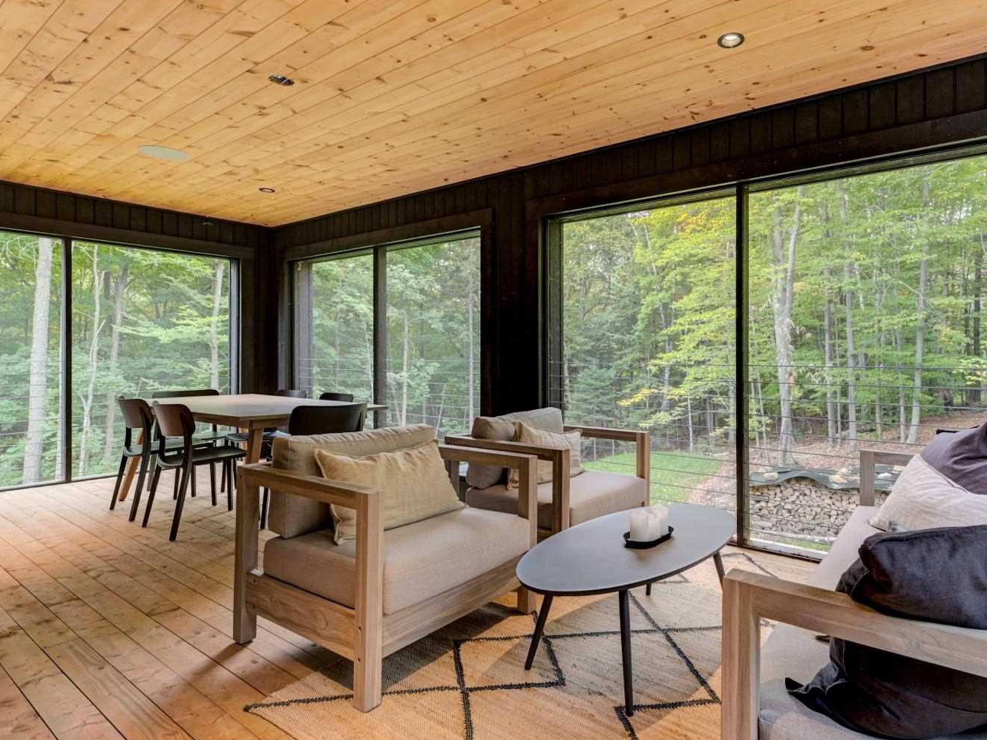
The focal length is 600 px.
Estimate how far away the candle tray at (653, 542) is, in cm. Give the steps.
Opposite edges: (624, 542), (673, 535)
Physical size ≈ 18.0 cm
Apparent size = √((673 - 624)² + (542 - 535)²) = 49 px
Depth = focal length × physical size / apparent size = 600 × 18.0 / 49 = 220.4 cm
